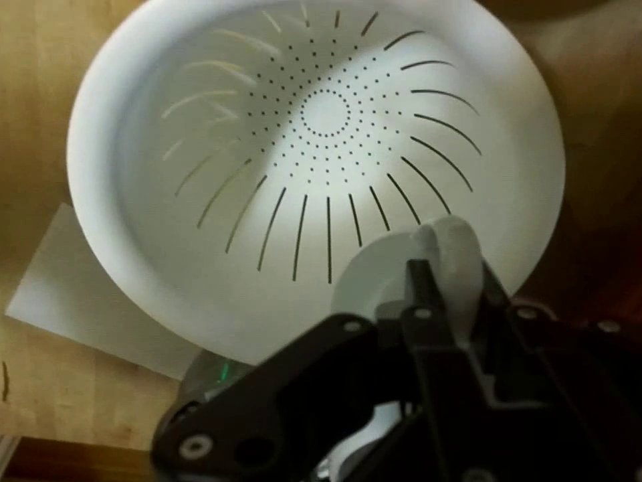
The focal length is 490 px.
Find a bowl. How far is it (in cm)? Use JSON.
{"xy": [93, 174], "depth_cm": 25.2}
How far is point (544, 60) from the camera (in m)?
0.384
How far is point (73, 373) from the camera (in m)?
0.592
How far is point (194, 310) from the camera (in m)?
0.324
